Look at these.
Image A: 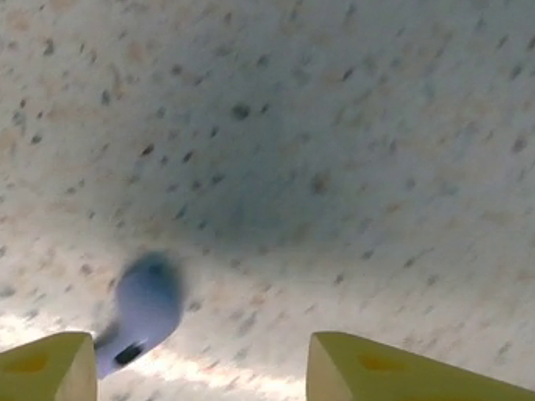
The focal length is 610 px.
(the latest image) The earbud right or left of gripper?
Left.
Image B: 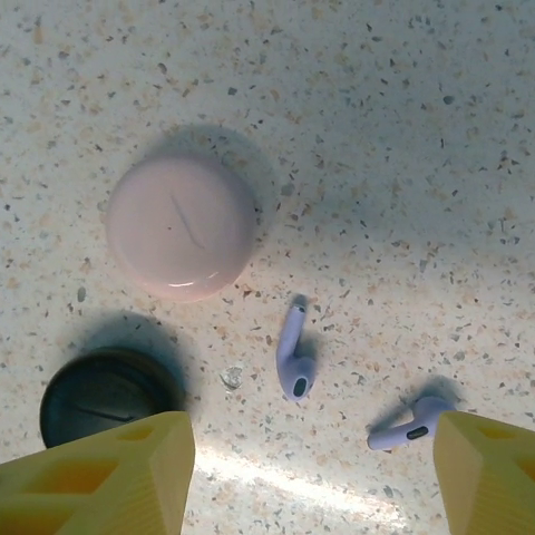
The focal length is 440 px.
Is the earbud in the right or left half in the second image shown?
Right.
